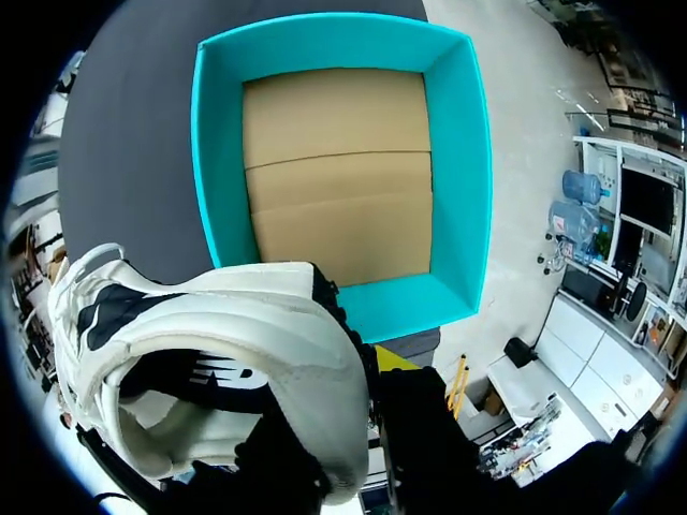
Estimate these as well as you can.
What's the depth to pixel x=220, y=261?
18.8 cm.

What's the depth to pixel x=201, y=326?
6.5 cm.

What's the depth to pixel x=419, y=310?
29.3 cm.

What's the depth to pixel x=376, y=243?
35.3 cm.

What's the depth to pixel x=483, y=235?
23.5 cm.

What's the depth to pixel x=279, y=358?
6.4 cm.

